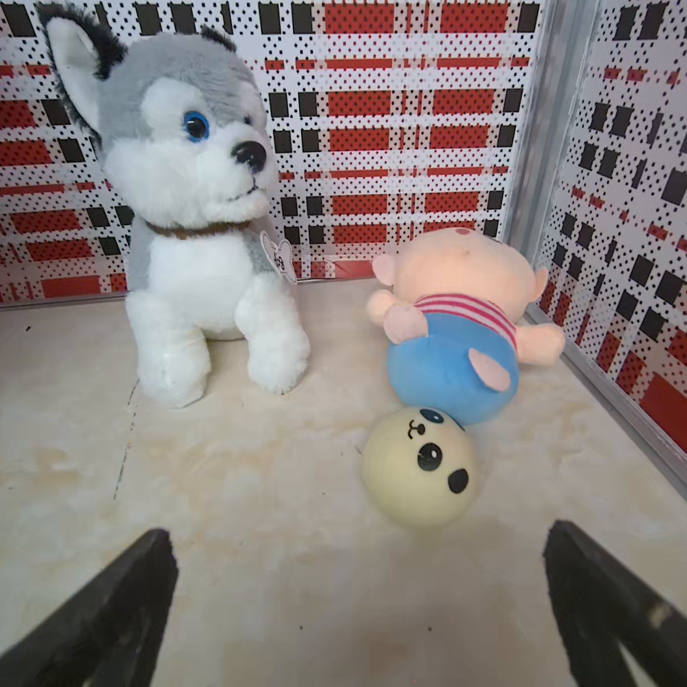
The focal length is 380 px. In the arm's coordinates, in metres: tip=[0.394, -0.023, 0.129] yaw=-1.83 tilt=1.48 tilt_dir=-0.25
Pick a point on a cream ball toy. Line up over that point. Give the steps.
Cream ball toy: at (421, 469)
Where the gripper would land: below the image
Offset right in the image ≈ 0.034 m
Offset up in the image ≈ 0.091 m
Image right, in the arm's axes = (cos(yaw), sin(yaw)) = (cos(-1.83), sin(-1.83)) = (-0.256, -0.967)
Image up, in the arm's axes = (-sin(yaw), cos(yaw)) = (0.967, -0.256)
Move = offset right · image right + offset up · image up = 0.034 · (-0.256, -0.967) + 0.091 · (0.967, -0.256) = (0.079, -0.056) m
Goal = tip + move = (0.394, -0.023) + (0.079, -0.056) = (0.473, -0.079) m
Distance to move = √(0.079² + (-0.056)²) = 0.097 m
Lined up before the move (within 0.02 m)? 0.097 ≥ 0.02, so no
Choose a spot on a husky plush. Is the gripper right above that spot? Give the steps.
Husky plush: at (187, 208)
Where the gripper would land: below the image
Offset right in the image ≈ -0.109 m
Offset up in the image ≈ 0.192 m
Image right, in the arm's axes = (cos(yaw), sin(yaw)) = (cos(-1.83), sin(-1.83)) = (-0.256, -0.967)
Image up, in the arm's axes = (-sin(yaw), cos(yaw)) = (0.967, -0.256)
Move = offset right · image right + offset up · image up = -0.109 · (-0.256, -0.967) + 0.192 · (0.967, -0.256) = (0.214, 0.056) m
Goal = tip + move = (0.394, -0.023) + (0.214, 0.056) = (0.608, 0.033) m
Distance to move = √(0.214² + 0.056²) = 0.221 m
Lined up (within 0.02 m)? 0.221 ≥ 0.02, so no
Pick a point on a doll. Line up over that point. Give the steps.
Doll: at (451, 333)
Where the gripper would land: below the image
Offset right in the image ≈ 0.059 m
Offset up in the image ≈ 0.159 m
Image right, in the arm's axes = (cos(yaw), sin(yaw)) = (cos(-1.83), sin(-1.83)) = (-0.256, -0.967)
Image up, in the arm's axes = (-sin(yaw), cos(yaw)) = (0.967, -0.256)
Move = offset right · image right + offset up · image up = 0.059 · (-0.256, -0.967) + 0.159 · (0.967, -0.256) = (0.139, -0.098) m
Goal = tip + move = (0.394, -0.023) + (0.139, -0.098) = (0.533, -0.121) m
Distance to move = √(0.139² + (-0.098)²) = 0.170 m
Lined up before the move (within 0.02 m)? 0.170 ≥ 0.02, so no
